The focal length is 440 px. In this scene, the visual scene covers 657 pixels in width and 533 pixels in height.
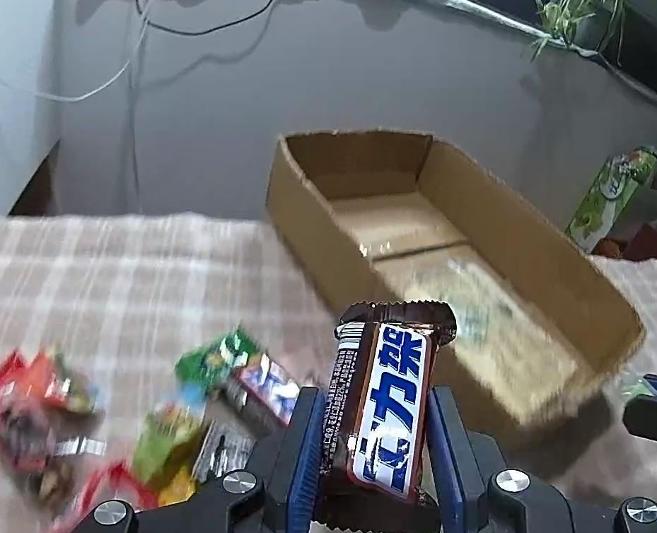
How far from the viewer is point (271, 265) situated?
0.298 meters

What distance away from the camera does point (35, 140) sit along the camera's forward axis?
0.516 metres

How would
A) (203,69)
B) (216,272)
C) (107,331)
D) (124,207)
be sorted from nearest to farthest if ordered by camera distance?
1. (107,331)
2. (216,272)
3. (203,69)
4. (124,207)

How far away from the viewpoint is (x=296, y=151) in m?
0.327

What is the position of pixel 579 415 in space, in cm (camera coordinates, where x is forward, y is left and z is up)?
(25.0, -17.1, -10.2)

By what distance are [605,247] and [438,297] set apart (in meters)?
0.832

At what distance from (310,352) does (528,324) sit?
13.5 cm

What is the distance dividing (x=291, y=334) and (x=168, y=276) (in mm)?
88

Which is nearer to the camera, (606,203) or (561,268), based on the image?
(561,268)

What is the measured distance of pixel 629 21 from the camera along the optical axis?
1314 millimetres

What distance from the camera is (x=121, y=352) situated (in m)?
0.217

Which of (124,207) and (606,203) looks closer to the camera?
(124,207)

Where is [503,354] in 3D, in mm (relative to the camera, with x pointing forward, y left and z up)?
(222, -96, -48)

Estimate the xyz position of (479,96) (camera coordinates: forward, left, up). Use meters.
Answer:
(0.710, -0.266, 0.311)

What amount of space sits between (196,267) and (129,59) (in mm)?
485

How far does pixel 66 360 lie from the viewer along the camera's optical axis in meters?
0.203

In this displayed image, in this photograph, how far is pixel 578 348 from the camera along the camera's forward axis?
0.288 metres

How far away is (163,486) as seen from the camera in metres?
0.162

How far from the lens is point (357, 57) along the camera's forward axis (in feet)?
2.092

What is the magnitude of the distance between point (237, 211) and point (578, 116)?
2.340ft

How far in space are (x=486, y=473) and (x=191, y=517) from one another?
60mm

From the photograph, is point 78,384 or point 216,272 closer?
point 78,384

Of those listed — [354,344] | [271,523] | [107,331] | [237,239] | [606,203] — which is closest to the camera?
[271,523]
